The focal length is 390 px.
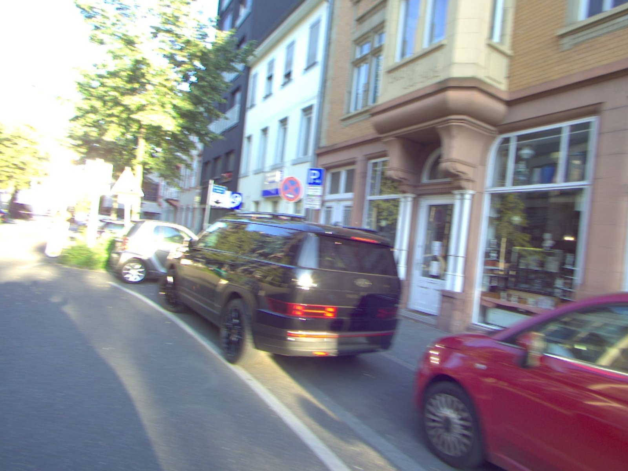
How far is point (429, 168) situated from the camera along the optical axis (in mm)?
8954

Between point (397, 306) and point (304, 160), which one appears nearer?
point (397, 306)

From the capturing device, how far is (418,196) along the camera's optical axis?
899 centimetres

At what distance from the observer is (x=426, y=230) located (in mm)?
9120

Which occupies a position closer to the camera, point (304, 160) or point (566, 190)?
point (566, 190)

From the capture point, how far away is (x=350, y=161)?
11.9 m

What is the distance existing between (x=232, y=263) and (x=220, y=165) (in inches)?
798

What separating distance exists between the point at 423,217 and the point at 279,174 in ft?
27.2

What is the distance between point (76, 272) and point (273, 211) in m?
8.26

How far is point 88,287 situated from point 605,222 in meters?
9.66

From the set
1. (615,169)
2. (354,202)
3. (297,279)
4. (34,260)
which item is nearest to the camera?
(297,279)

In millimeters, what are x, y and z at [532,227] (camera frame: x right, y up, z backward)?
(7417, 274, -12771)

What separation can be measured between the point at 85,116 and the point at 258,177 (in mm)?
7099

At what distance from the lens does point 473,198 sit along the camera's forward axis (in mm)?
7559

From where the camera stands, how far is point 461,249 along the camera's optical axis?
7527 millimetres

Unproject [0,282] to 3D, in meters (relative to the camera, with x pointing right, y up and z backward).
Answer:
(-6.16, -0.89, -7.94)

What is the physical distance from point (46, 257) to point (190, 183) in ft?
63.5

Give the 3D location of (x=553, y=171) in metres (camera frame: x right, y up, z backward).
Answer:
(4.32, 1.11, -6.79)

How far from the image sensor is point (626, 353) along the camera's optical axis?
303 cm

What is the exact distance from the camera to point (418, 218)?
9.01 metres

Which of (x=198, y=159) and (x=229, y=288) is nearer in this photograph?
(x=229, y=288)

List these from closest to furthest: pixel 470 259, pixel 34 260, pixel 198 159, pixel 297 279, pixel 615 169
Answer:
pixel 297 279, pixel 615 169, pixel 470 259, pixel 34 260, pixel 198 159

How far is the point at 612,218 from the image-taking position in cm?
556
